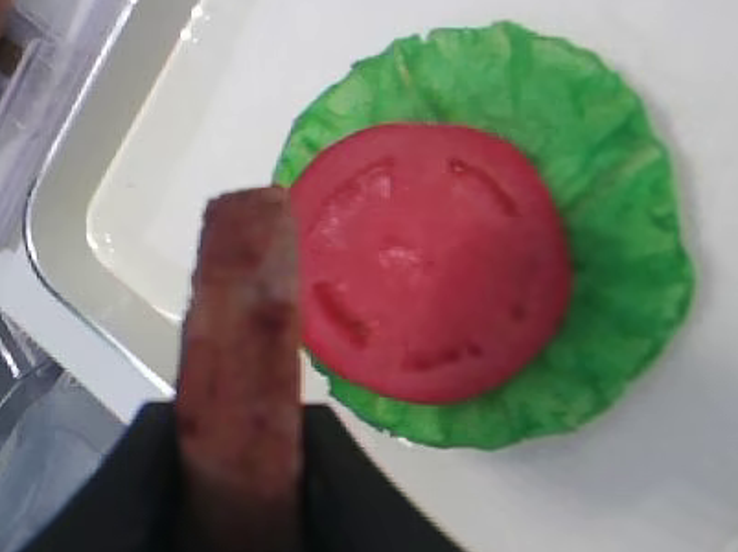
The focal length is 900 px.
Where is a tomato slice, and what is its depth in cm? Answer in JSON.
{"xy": [435, 241], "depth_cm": 25.1}
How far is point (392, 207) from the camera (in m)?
0.255
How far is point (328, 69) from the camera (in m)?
0.295
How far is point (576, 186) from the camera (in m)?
0.242
